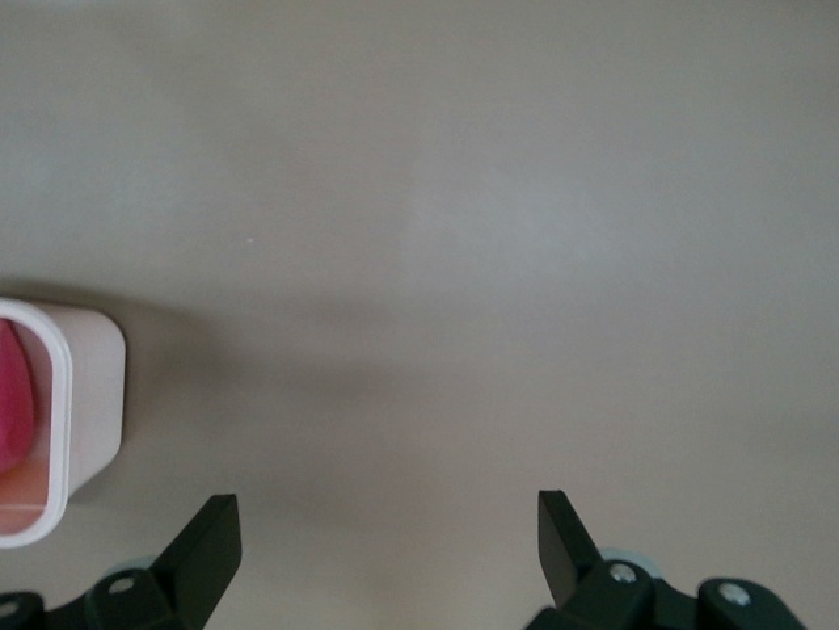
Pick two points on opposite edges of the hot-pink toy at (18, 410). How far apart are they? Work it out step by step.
Physical span ≈ 13.8 cm
Edge pixels: (18, 337), (18, 465)
Span in the image = 465 − 337 = 128 px
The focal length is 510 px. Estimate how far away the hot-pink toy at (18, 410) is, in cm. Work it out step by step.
Distance = focal length × physical span / span in the image = 510 × 13.8 / 128 = 55.0 cm
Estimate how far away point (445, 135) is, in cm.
55.4
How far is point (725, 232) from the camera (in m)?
0.560
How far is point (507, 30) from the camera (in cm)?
53.7
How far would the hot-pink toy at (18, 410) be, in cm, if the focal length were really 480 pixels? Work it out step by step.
Distance = focal length × physical span / span in the image = 480 × 13.8 / 128 = 51.8 cm
